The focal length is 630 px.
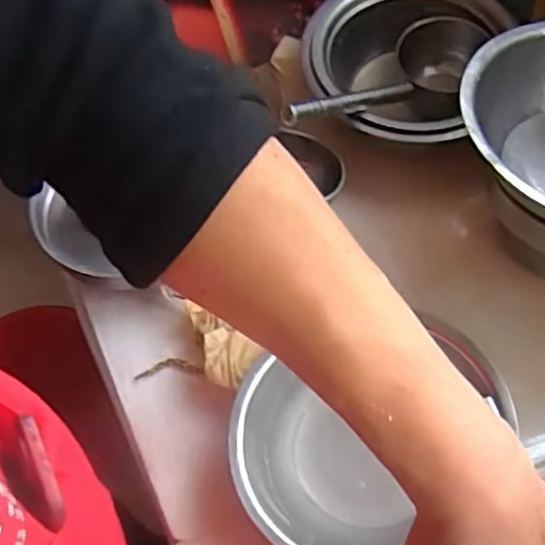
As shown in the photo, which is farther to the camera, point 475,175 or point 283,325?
point 475,175

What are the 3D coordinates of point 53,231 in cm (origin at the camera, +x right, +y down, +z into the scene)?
(-27.8, -4.6, 90.1)

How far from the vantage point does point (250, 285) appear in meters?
0.23

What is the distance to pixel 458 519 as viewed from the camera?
22.7 centimetres

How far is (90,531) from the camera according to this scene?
594mm

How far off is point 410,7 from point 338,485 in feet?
2.37

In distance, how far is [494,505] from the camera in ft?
0.74

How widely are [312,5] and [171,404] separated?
2.186 feet

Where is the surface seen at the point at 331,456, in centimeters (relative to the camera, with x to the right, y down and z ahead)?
(6.9, 21.8, 72.6)

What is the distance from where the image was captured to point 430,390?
23.6 centimetres

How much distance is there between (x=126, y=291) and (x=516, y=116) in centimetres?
54.8

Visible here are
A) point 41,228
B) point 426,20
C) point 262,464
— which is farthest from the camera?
point 426,20

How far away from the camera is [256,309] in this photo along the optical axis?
23.7 cm

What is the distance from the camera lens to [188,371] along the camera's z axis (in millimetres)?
844

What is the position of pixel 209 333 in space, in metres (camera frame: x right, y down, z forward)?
(-0.075, 0.078, 0.797)

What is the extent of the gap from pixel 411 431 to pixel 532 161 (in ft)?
2.02

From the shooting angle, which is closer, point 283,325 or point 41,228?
point 283,325

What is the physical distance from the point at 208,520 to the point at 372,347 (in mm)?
589

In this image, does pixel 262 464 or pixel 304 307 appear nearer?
pixel 304 307

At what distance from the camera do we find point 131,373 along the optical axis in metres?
0.85

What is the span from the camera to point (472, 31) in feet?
3.25

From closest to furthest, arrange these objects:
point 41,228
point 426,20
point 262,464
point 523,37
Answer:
point 262,464
point 523,37
point 41,228
point 426,20

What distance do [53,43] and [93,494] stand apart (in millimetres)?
498
